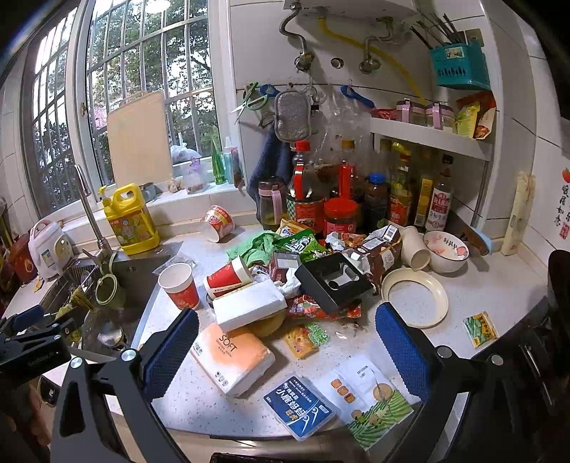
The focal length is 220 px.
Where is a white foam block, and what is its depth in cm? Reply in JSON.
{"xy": [249, 303], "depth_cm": 29.5}
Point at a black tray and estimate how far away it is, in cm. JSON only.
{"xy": [333, 281], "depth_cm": 35.2}
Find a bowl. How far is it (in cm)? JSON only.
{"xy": [447, 249], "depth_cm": 45.2}
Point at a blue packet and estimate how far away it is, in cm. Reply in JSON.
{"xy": [299, 406], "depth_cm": 21.8}
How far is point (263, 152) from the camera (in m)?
0.55
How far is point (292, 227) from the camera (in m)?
0.53
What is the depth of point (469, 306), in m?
0.33
